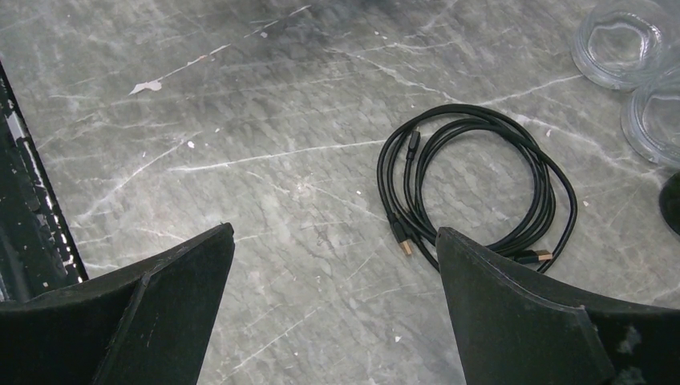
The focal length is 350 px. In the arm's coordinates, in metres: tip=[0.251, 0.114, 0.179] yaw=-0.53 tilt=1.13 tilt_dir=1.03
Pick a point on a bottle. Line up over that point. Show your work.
Bottle: pixel (624, 43)
Spot straight below the gripper: (338, 261)
Error right in the image ≈ 0.303 m
Error up in the image ≈ 0.226 m
Image right, in the arm's axes = (cos(yaw), sin(yaw)) = (cos(-0.53), sin(-0.53)) = (0.863, -0.506)
Image up, in the arm's axes = (-sin(yaw), cos(yaw)) = (0.506, 0.863)
Move = error right · image right + error up · image up = 0.303 · (0.863, -0.506) + 0.226 · (0.506, 0.863) = (0.376, 0.042) m
New position = tip + move = (0.251, 0.114) + (0.376, 0.042) = (0.627, 0.156) m
Length of the move = √(0.376² + 0.042²) = 0.378 m
Lined up already (within 0.02 m)? 0.378 ≥ 0.02, so no
